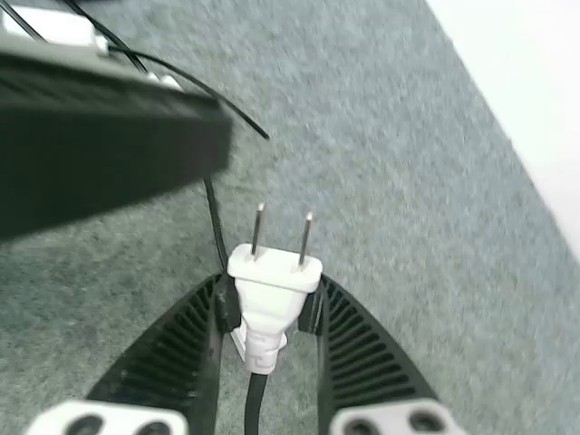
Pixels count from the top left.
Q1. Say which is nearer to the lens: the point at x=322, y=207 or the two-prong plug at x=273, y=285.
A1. two-prong plug at x=273, y=285

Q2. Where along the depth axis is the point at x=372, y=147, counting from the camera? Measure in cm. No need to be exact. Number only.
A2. 37

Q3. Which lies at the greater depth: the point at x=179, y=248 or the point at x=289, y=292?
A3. point at x=179, y=248

